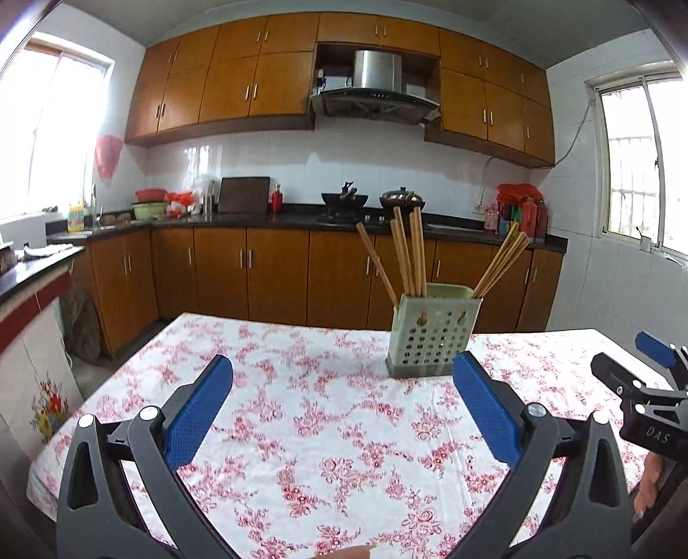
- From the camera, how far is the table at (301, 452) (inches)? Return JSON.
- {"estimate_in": 9.8}
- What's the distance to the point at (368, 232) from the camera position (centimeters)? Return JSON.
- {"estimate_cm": 150.1}
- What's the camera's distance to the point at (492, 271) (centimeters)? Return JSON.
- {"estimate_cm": 34.8}
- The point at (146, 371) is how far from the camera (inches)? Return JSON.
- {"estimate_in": 12.6}
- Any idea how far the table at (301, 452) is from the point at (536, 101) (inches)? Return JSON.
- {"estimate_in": 104.1}
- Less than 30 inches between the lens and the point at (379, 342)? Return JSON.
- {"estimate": true}
